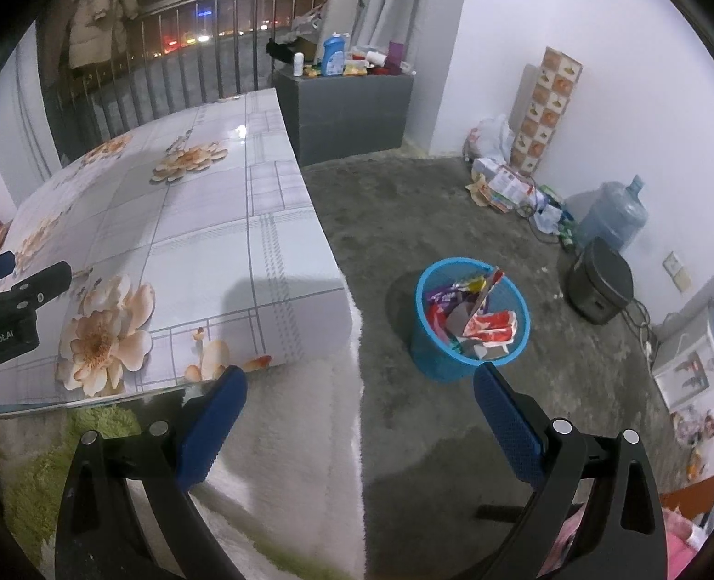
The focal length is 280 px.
Operator: Tell which is farther away: the spot at pixel (x=346, y=327) or the spot at pixel (x=216, y=82).
Robot: The spot at pixel (x=216, y=82).
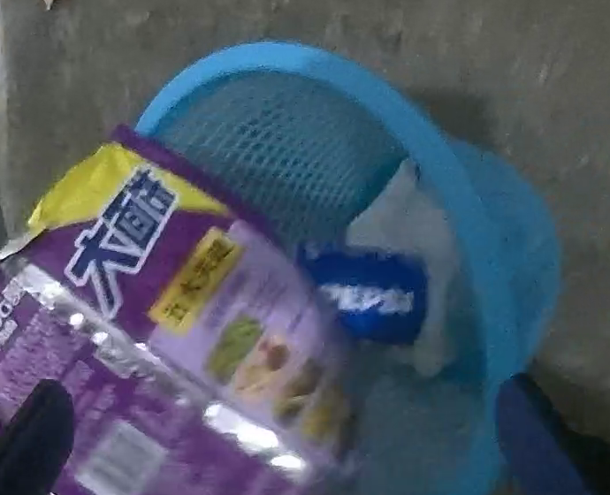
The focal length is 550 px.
Operator: Tell which is farther away: the spot at pixel (x=7, y=157) or the spot at pixel (x=538, y=162).
Robot: The spot at pixel (x=7, y=157).
